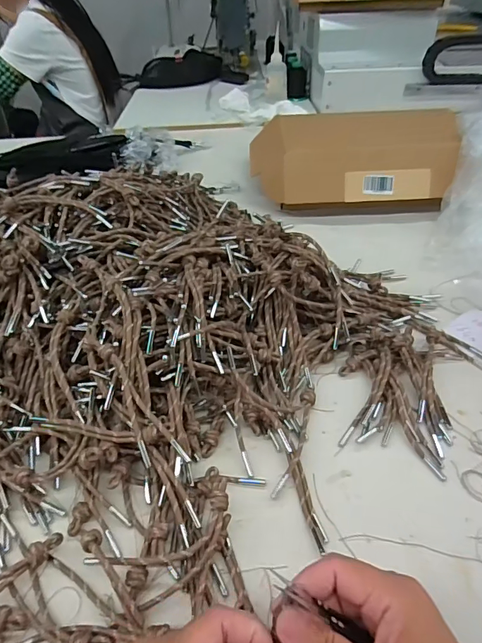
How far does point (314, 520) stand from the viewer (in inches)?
14.01

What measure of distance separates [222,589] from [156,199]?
475 millimetres

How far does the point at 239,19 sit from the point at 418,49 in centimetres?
70.5

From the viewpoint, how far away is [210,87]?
1350 mm

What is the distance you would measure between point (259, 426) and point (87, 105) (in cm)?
144.7

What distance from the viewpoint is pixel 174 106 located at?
1252 millimetres

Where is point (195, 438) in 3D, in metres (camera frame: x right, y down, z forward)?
(-0.045, 0.116, 0.410)

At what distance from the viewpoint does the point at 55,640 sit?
296 mm

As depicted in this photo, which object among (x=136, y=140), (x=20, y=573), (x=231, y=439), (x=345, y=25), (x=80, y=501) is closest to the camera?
(x=20, y=573)

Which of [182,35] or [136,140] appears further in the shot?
[182,35]

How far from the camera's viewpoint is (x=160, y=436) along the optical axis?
0.369 metres

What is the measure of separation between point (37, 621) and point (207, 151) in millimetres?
922

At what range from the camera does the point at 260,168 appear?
0.744 metres

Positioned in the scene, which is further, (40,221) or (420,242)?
(420,242)

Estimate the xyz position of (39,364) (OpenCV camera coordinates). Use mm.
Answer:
(-220, 47, 455)

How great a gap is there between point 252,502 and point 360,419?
14.0 cm

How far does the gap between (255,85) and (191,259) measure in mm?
1113

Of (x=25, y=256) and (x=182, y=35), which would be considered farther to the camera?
(x=182, y=35)

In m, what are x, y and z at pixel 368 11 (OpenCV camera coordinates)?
(0.341, -0.829, 1.112)

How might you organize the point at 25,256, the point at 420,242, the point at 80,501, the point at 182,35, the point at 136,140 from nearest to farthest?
the point at 80,501 → the point at 25,256 → the point at 420,242 → the point at 136,140 → the point at 182,35

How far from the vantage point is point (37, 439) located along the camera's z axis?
0.404m

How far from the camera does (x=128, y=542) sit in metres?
0.351

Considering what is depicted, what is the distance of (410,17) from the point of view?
110.0cm
